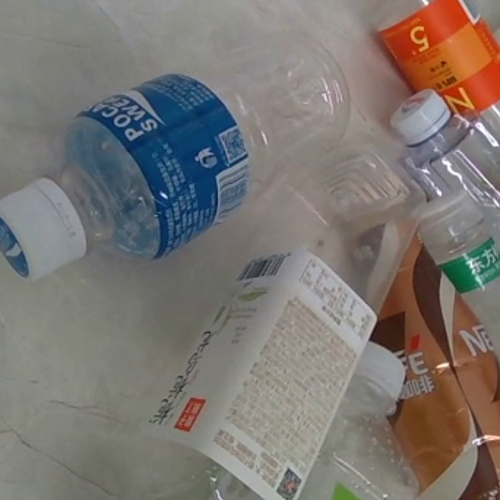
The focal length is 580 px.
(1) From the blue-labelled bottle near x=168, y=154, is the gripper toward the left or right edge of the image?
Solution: Right.
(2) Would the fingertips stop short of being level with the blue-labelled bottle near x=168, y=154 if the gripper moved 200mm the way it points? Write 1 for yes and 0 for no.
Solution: 0
